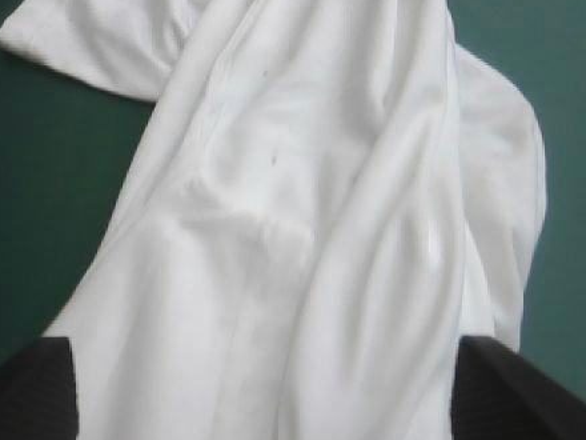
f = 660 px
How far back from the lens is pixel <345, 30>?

32.1 centimetres

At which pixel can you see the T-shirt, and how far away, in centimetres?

<296, 188>, 29.4 centimetres

